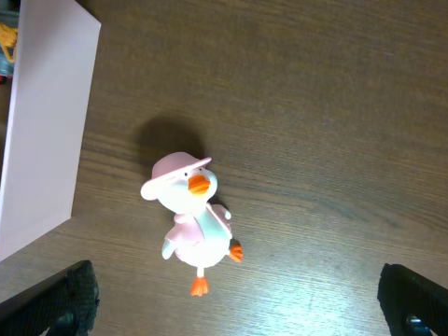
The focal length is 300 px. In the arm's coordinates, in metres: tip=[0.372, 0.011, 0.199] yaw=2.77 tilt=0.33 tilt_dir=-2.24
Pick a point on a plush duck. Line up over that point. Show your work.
Plush duck: at (181, 185)
Spot straight below the gripper: (222, 179)
Error right in the image: about -0.035 m
Error up in the image: about 0.004 m
Image right, in the arm's axes = (cos(yaw), sin(yaw)) = (cos(2.77), sin(2.77)) = (-0.932, 0.363)
Image up, in the arm's axes = (-sin(yaw), cos(yaw)) = (-0.363, -0.932)
Move = error right * image right + error up * image up = -0.035 * (-0.932, 0.363) + 0.004 * (-0.363, -0.932) = (0.031, -0.016) m
New position = tip + move = (0.372, 0.011) + (0.031, -0.016) = (0.403, -0.005) m
Length of the move = sqrt(0.031^2 + (-0.016)^2) = 0.035 m
Lined up before moving (within 0.02 m)? 0.035 >= 0.02, so no
